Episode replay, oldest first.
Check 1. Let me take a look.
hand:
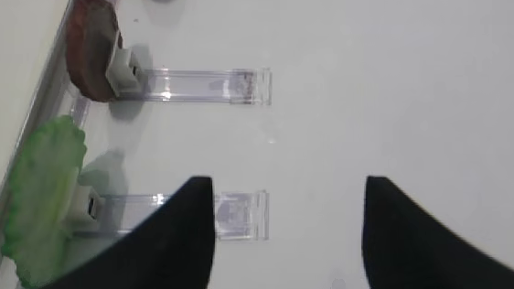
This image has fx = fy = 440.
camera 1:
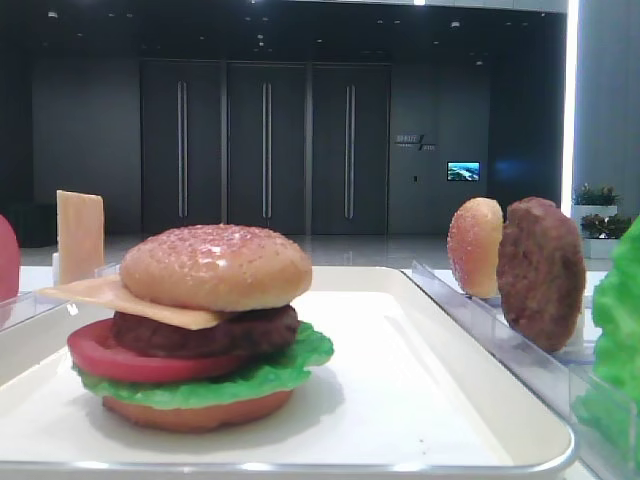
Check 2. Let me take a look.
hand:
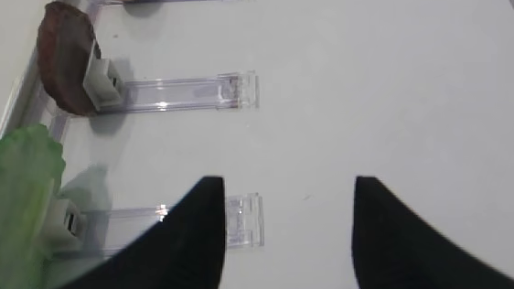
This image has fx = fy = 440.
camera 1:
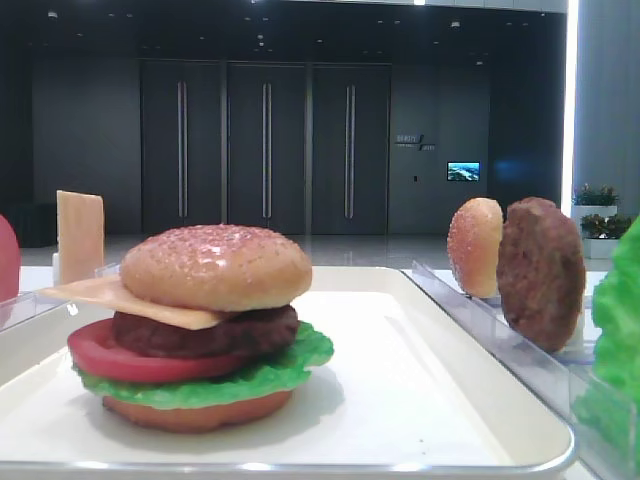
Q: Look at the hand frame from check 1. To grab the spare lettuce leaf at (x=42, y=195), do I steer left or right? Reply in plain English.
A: The spare lettuce leaf at (x=42, y=195)? left.
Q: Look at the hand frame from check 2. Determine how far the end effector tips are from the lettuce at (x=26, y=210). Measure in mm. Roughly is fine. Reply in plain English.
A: Distance is 225 mm.
